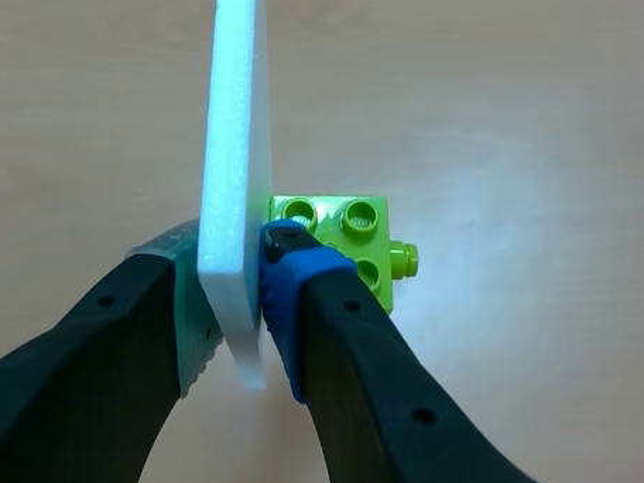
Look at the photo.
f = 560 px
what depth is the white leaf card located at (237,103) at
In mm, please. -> 88 mm.
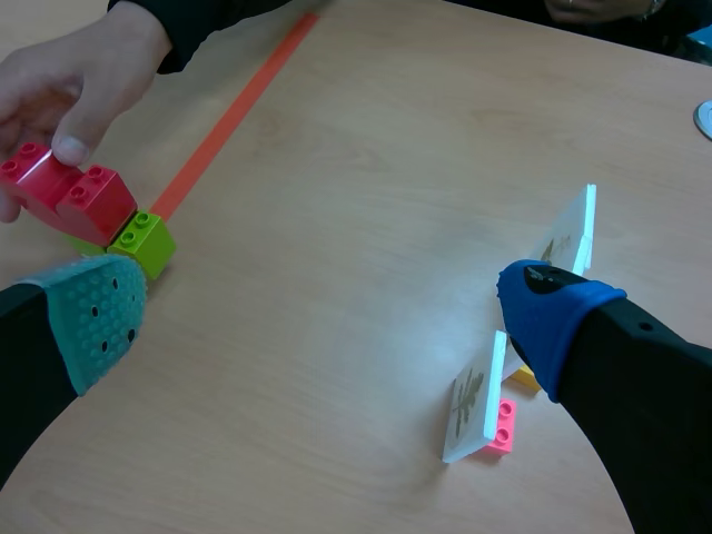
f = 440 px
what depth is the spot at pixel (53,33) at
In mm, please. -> 477 mm.
